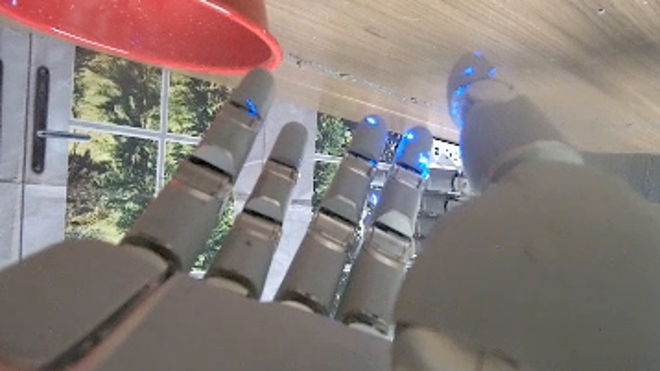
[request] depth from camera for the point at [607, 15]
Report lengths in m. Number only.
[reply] 0.246
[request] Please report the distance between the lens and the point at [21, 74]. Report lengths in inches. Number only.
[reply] 21.1
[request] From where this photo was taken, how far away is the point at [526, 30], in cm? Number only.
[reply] 28.6
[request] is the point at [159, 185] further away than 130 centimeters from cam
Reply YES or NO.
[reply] NO
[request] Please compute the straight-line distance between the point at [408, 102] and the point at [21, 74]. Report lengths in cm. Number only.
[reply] 49.4
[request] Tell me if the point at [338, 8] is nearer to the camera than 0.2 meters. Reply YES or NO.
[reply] NO
